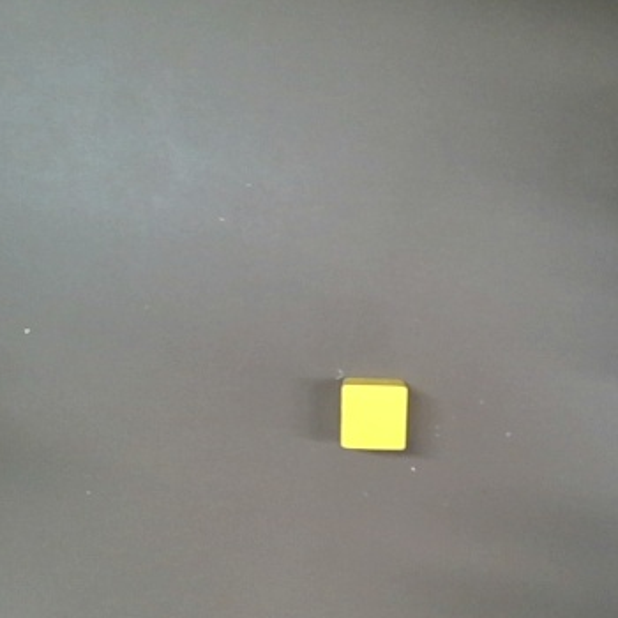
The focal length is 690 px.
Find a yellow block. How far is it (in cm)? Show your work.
Pixel: (371, 405)
Edge pixels: (374, 380), (374, 449)
Apparent size = 449 - 380 = 69 px
Physical size ≈ 5.3 cm
Distance from the camera = focal length * physical size / apparent size = 690 * 5.3 / 69 = 53.0 cm
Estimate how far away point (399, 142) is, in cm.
53.7
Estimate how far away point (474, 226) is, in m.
0.54
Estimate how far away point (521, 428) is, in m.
0.57
